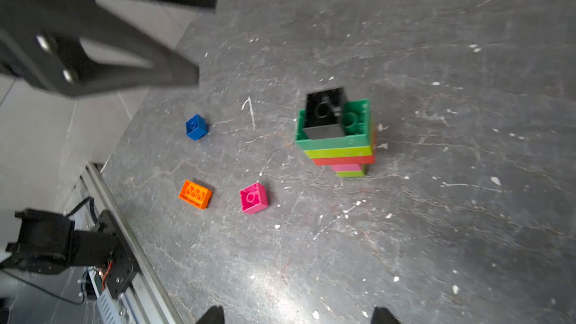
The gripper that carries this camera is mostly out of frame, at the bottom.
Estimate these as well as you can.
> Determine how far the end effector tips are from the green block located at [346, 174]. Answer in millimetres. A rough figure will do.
The gap is 194 millimeters.
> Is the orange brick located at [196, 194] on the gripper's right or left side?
Left, that's it.
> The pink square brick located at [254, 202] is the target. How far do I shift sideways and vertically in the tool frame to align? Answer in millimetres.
It's 68 millimeters left and 62 millimeters down in the gripper's frame.
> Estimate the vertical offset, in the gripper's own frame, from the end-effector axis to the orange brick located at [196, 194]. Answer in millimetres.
The up/down offset of the orange brick located at [196, 194] from the tool axis, in gripper coordinates, is 81 millimeters down.
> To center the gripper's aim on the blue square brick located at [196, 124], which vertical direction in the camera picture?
Needs to go up.
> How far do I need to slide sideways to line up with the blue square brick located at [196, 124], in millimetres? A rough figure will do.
Probably 201 millimeters left.
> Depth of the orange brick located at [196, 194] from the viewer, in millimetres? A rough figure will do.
I'd estimate 371 millimeters.
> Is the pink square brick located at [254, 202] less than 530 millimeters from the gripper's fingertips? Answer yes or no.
Yes.
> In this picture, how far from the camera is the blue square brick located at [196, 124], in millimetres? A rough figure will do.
Roughly 410 millimeters from the viewpoint.
